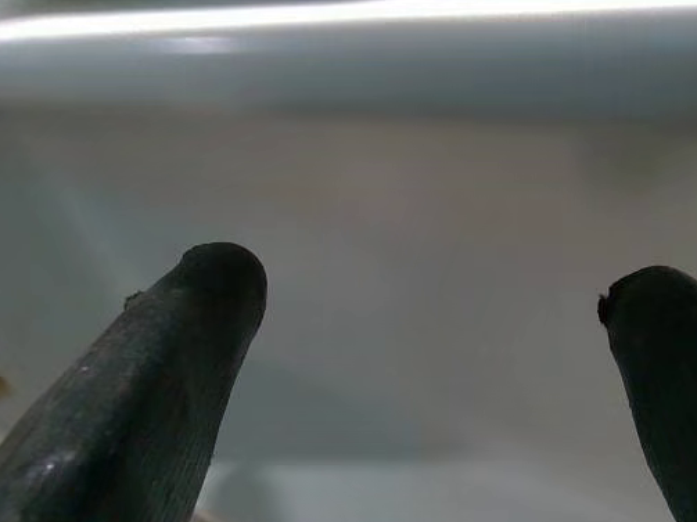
Q: Compare the depth of the surface at column 146, row 435 and the surface at column 236, row 270. Which is farther?
A: the surface at column 236, row 270
Q: please estimate depth for the surface at column 658, row 345
Report lengths in metres.
A: 0.080 m
Q: what depth is the surface at column 665, row 396 at
Report lengths in metres.
A: 0.078 m
Q: From the camera's point of view, is the surface at column 165, row 301 more than 0.2 m away? Return a boolean.
A: false
Q: depth of the surface at column 654, row 395
Report lengths in metres.
A: 0.081 m
Q: Please report the distance between the lens and the surface at column 226, row 295. Report lengths in metres.
A: 0.086 m
Q: how far apart the surface at column 236, row 270 and the surface at column 146, row 435
Report lengths in metres.
A: 0.037 m
